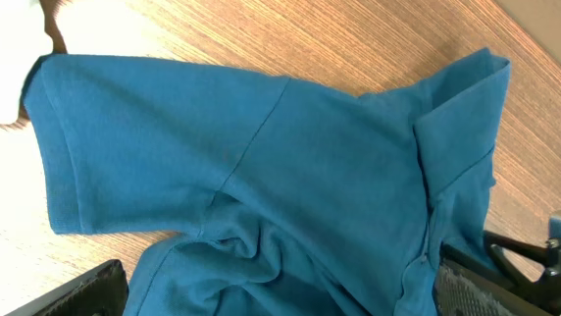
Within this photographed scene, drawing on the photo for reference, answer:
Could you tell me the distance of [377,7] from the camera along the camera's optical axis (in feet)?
1.05

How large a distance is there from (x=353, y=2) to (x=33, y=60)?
276 mm

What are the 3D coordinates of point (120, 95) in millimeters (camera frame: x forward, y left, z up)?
(241, 121, 47)

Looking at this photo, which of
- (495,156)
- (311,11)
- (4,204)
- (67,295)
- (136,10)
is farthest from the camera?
(495,156)

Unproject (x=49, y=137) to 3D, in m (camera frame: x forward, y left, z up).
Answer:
(0.234, 0.171, 0.015)

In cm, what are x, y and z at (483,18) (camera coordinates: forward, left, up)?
(35.8, -22.9, 15.8)

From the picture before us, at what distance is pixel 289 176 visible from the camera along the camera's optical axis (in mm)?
279

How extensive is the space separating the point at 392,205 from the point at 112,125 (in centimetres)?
25.1

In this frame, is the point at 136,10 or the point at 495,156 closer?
the point at 136,10

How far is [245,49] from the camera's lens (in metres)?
0.28

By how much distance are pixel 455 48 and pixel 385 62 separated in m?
0.09

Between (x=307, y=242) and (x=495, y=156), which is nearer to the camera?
(x=307, y=242)

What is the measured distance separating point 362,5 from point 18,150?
1.054 feet

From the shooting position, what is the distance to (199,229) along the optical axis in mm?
249

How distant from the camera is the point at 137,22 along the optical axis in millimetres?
259

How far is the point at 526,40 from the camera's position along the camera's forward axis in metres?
0.37

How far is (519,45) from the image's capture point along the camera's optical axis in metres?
0.37

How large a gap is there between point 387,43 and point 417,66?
0.04 m

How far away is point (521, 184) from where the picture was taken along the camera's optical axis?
1.193 feet

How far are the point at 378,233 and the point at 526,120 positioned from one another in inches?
9.45

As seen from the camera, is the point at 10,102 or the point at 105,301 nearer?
the point at 105,301

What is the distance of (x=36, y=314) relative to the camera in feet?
0.20

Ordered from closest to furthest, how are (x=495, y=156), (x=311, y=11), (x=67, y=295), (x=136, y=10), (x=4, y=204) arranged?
(x=67, y=295), (x=4, y=204), (x=136, y=10), (x=311, y=11), (x=495, y=156)
